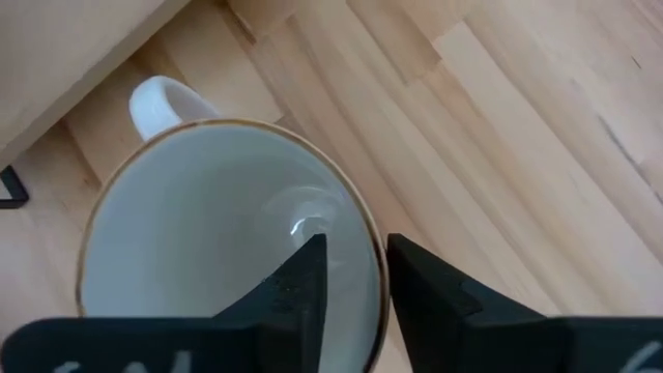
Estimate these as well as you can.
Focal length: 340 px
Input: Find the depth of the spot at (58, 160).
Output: roughly 0.243 meters
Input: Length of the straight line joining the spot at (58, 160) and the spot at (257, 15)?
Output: roughly 0.178 meters
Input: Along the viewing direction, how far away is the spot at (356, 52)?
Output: roughly 0.209 meters
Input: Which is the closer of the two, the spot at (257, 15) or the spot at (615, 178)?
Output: the spot at (615, 178)
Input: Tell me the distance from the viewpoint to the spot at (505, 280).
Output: roughly 0.191 meters
